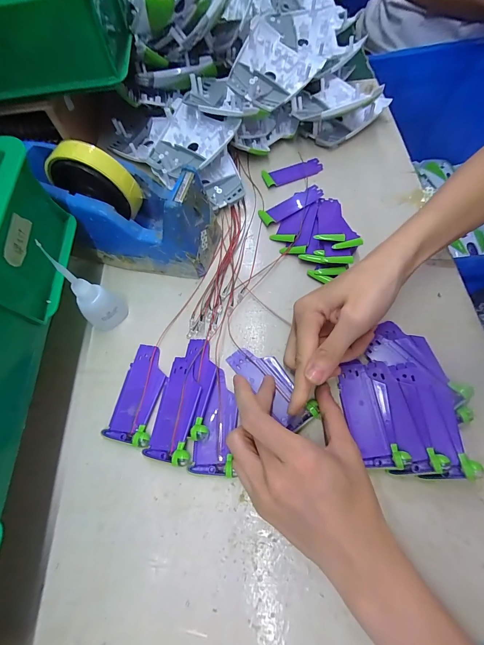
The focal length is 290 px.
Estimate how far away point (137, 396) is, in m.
0.267
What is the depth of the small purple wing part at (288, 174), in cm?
38.6
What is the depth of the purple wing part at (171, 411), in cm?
25.7
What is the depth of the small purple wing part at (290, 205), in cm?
35.1
